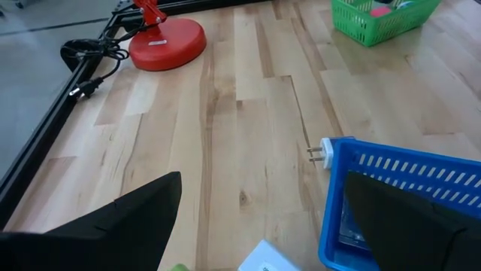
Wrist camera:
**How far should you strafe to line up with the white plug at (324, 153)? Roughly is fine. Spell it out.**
Right eight centimetres

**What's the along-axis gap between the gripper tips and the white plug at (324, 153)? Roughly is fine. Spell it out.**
Fifteen centimetres

